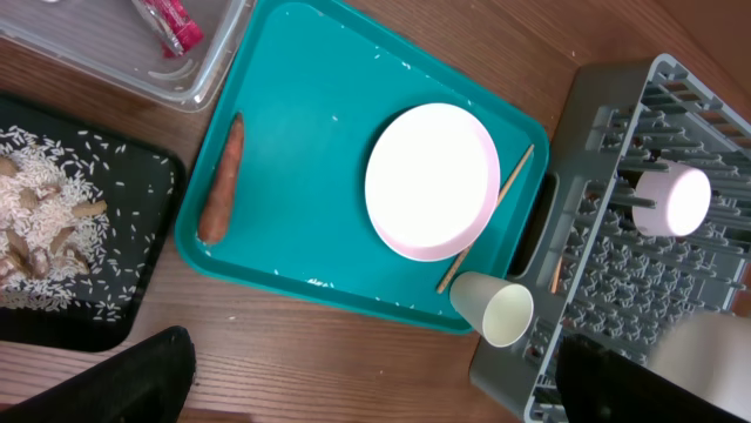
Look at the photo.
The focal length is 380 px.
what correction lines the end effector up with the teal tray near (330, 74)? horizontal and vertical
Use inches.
1.9 to the left; 1.0 up
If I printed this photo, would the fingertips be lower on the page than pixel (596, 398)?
no
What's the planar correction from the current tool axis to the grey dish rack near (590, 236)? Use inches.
10.2 to the right; 6.1 down
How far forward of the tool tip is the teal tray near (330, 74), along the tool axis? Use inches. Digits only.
13.8
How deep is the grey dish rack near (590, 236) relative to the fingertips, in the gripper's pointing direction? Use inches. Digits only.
12.9
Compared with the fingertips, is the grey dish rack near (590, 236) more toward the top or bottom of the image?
top
